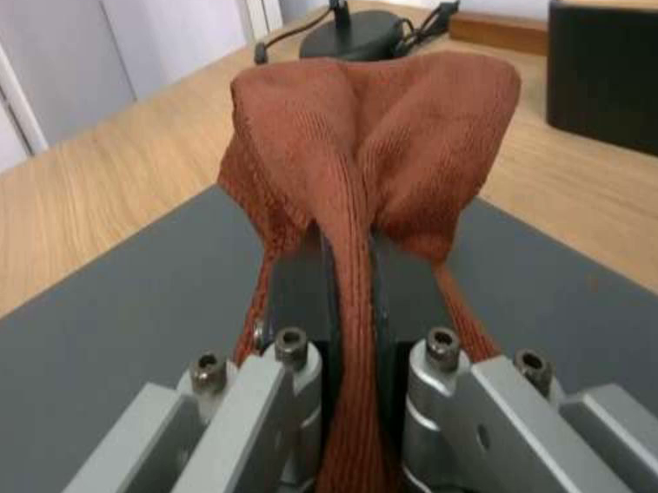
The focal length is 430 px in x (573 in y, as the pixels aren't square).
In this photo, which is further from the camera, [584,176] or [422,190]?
[584,176]

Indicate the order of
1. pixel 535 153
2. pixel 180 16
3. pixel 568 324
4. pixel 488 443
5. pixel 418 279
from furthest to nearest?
1. pixel 180 16
2. pixel 535 153
3. pixel 568 324
4. pixel 418 279
5. pixel 488 443

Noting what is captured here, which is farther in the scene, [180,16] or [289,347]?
[180,16]

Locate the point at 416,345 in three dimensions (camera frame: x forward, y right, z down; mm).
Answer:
(92, 18, 16)

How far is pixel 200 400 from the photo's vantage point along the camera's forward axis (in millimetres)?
87

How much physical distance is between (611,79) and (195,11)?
0.715 m

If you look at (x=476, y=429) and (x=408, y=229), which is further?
(x=408, y=229)

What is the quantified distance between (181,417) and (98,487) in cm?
1.7

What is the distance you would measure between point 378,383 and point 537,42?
52.9 centimetres

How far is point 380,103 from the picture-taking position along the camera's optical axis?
0.166 metres

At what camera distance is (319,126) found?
5.74 inches

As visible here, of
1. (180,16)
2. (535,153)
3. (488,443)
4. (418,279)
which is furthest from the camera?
(180,16)

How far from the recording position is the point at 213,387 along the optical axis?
0.087 meters

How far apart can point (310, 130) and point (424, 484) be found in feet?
0.296

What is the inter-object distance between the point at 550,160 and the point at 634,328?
0.162 m

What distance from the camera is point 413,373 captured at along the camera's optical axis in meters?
0.087

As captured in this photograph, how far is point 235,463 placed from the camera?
0.064 metres

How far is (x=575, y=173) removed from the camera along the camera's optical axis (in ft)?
1.192

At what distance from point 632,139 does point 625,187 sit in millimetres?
44

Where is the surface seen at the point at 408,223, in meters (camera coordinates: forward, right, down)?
(0.141, 0.026, -0.006)

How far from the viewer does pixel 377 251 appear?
11.8cm

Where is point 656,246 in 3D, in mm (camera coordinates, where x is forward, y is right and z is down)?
(292, 217, 0)

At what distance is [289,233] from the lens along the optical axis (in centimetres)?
14.8
